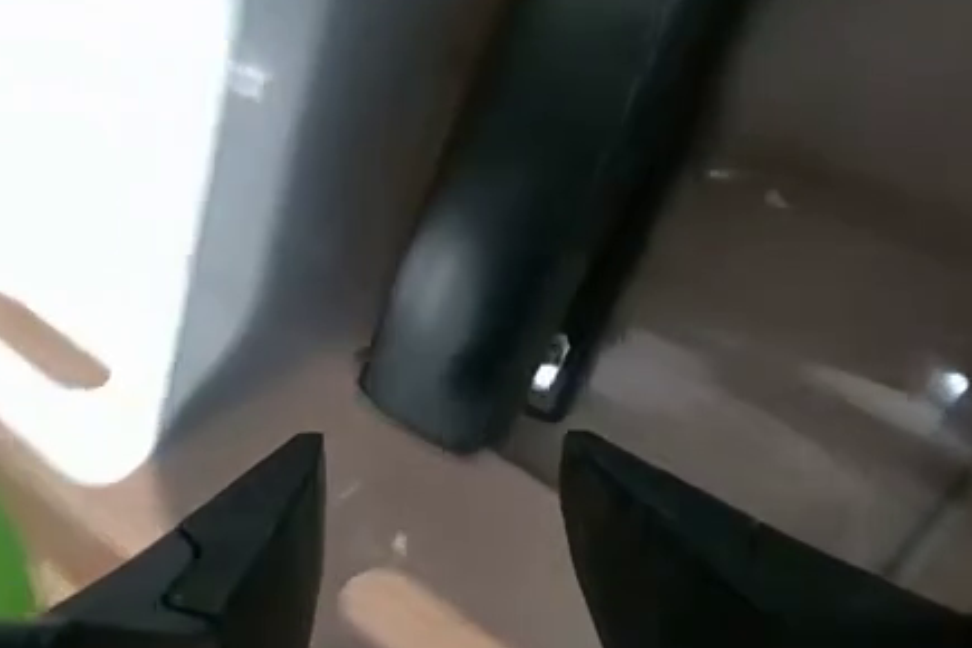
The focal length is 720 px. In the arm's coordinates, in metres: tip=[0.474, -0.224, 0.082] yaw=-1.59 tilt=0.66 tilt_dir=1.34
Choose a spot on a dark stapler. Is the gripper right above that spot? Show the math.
Dark stapler: at (528, 269)
Going straight down, the gripper lands at: (623, 359)
Offset right in the image ≈ -0.002 m
Offset up in the image ≈ 0.026 m
Image right, in the arm's axes = (cos(yaw), sin(yaw)) = (cos(-1.59), sin(-1.59)) = (-0.019, -1.000)
Image up, in the arm's axes = (-sin(yaw), cos(yaw)) = (1.000, -0.019)
Move = offset right × image right + offset up × image up = -0.002 × (-0.019, -1.000) + 0.026 × (1.000, -0.019) = (0.026, 0.002) m
New position = tip + move = (0.474, -0.224) + (0.026, 0.002) = (0.500, -0.222) m
Distance to move = √(0.026² + 0.002²) = 0.026 m
Lined up (within 0.02 m)? 0.026 ≥ 0.02, so no
